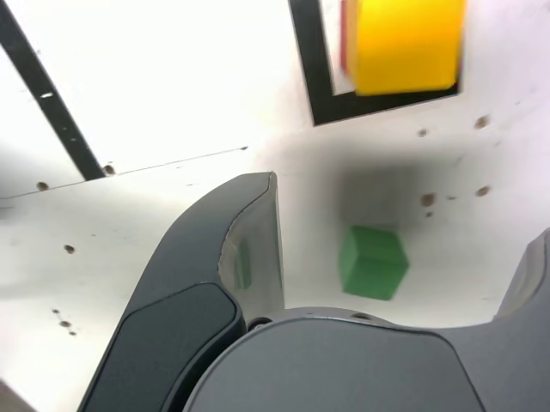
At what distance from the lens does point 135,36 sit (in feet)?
0.699

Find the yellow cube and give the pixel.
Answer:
[404,44]

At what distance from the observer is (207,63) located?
219mm

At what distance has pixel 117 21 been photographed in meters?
0.209

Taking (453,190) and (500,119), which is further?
(453,190)

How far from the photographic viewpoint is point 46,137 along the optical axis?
0.254 metres

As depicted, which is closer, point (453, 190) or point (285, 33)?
point (285, 33)

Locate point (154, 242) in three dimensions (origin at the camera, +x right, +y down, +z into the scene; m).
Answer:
(-0.106, 0.033, 0.302)

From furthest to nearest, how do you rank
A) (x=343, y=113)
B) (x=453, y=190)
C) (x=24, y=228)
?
(x=24, y=228) → (x=453, y=190) → (x=343, y=113)

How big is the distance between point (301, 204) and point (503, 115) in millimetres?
152

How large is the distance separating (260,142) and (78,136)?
5.45 inches

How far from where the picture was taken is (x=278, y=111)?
232 millimetres

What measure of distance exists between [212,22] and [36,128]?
0.158m

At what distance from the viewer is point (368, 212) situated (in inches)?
10.61

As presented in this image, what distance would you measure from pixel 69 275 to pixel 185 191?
0.166 m

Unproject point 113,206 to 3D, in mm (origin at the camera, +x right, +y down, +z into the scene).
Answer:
(-135, 0, 284)

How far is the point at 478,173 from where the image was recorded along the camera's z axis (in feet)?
0.807

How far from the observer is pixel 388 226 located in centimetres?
27.5
